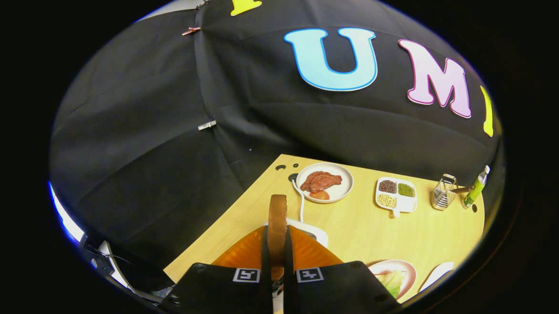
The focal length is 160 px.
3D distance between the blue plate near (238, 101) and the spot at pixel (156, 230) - not in frame
light wooden table pixel - (351, 226)
Distance (the spot at pixel (326, 57), the spot at pixel (257, 149)) - 25.3in
